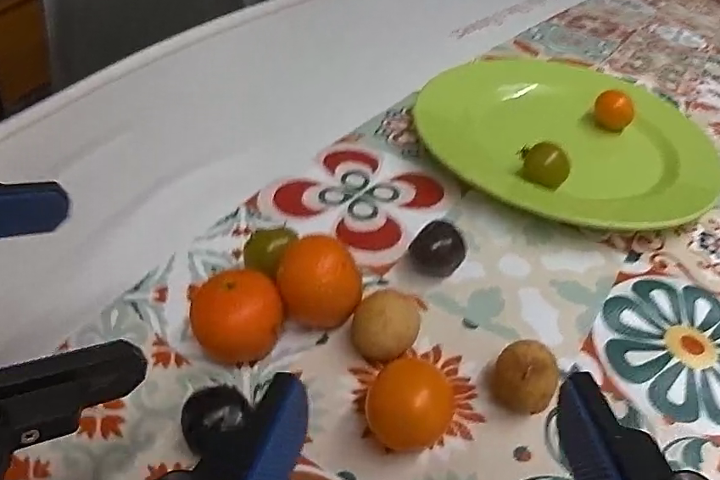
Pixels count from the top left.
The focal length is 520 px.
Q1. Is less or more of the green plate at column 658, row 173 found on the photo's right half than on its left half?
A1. more

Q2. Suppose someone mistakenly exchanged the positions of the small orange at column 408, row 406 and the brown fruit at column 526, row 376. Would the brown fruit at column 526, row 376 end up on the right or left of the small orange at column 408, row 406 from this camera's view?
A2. left

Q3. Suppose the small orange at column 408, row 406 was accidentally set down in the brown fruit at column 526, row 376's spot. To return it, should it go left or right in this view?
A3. left

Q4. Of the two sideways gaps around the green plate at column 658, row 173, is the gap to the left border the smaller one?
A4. no

